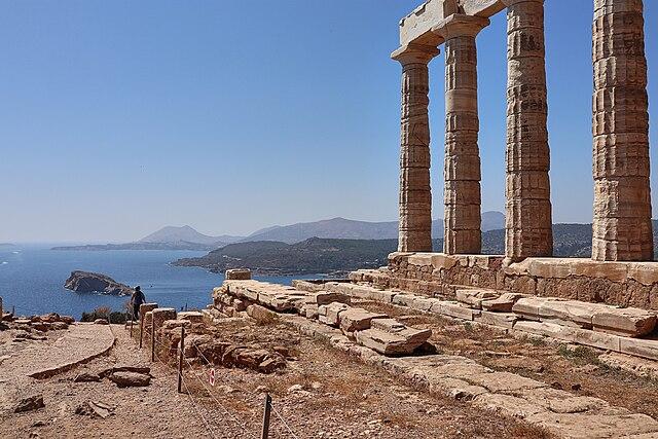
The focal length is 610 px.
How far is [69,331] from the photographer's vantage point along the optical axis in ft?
68.5

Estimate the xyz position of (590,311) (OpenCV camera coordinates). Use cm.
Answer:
(479, 167, 1111)

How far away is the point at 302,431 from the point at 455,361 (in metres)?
3.35

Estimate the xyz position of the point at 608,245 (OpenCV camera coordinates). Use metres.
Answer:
(5.89, 0.54, 12.80)

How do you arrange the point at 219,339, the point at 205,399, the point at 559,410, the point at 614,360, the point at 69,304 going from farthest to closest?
the point at 69,304, the point at 219,339, the point at 614,360, the point at 205,399, the point at 559,410

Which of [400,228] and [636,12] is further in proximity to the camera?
[400,228]

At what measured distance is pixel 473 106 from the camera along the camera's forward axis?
61.2 ft

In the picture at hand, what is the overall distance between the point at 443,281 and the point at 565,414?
12.0 metres

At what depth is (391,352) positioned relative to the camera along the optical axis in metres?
9.45

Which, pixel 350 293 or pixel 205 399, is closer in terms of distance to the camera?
pixel 205 399

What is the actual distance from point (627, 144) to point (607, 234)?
1957mm

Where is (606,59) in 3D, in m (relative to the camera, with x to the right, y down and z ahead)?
(5.95, -3.44, 13.02)

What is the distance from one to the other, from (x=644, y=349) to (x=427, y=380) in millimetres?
4023

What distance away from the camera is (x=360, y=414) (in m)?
6.73

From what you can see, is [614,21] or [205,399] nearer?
[205,399]

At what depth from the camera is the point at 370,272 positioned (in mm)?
21844

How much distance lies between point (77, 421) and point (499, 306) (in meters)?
9.36

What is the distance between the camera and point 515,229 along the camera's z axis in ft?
50.8

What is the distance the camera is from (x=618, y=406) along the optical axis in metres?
6.93

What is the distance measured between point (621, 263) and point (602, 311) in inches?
69.7

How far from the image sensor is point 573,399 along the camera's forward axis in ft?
22.1

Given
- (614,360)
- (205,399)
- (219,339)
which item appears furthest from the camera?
(219,339)

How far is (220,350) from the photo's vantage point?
10.5m
